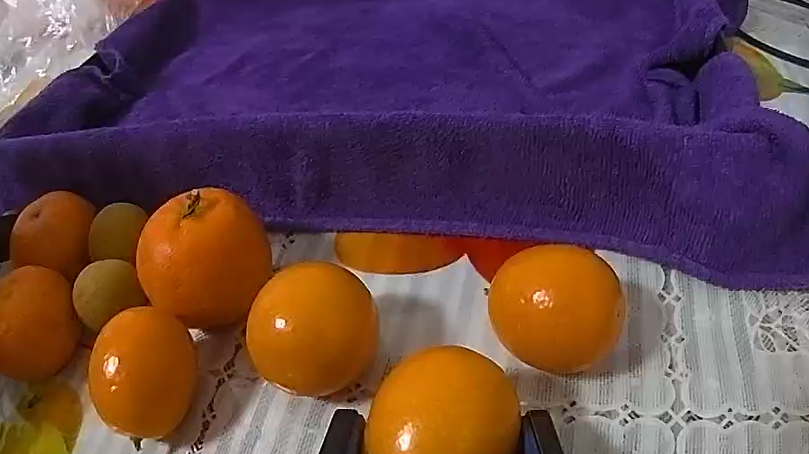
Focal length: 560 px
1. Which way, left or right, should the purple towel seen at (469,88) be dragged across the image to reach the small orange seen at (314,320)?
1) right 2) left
2)
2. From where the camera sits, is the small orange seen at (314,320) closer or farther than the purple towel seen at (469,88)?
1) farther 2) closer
2)
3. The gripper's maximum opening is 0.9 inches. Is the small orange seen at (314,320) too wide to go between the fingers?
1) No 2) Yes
2)
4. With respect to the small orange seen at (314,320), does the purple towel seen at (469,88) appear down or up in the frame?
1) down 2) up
2)
